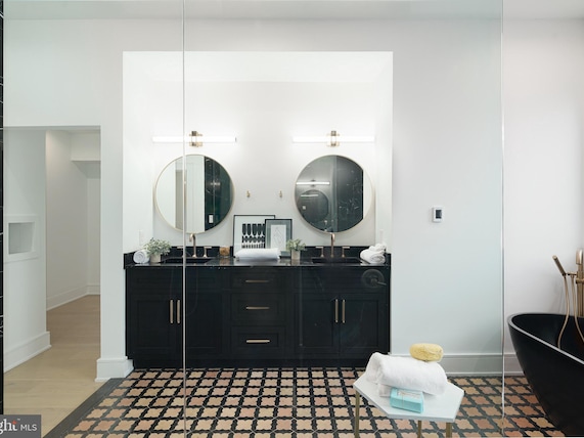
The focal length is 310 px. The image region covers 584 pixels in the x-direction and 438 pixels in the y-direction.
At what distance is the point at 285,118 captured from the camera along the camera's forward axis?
167 cm

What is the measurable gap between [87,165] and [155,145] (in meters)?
0.63

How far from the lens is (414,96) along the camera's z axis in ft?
5.60

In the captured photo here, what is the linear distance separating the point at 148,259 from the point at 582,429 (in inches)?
96.8

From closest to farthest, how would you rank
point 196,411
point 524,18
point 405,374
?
point 405,374
point 196,411
point 524,18

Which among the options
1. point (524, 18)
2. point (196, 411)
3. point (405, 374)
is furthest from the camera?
point (524, 18)

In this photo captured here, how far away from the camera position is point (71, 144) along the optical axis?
1957mm

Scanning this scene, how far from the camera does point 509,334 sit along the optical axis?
199 cm

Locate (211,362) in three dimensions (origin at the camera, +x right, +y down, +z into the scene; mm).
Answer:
(-436, 778, 1673)

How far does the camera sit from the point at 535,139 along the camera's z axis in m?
2.23

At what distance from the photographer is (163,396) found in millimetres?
1674

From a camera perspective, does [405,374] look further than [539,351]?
No

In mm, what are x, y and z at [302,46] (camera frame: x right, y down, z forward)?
(60, -999, 1783)

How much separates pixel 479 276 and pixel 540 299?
981mm

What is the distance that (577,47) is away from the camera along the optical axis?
2199 mm

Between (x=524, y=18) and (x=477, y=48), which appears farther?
(x=524, y=18)

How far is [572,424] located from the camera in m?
1.58

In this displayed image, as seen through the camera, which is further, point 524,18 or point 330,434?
point 524,18

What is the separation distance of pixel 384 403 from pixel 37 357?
1917mm

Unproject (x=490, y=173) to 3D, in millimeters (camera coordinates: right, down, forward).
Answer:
(1127, -258, 1725)

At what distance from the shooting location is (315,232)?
1.67m

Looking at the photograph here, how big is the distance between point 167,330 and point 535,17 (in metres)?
3.20

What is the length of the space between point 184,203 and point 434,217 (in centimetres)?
138
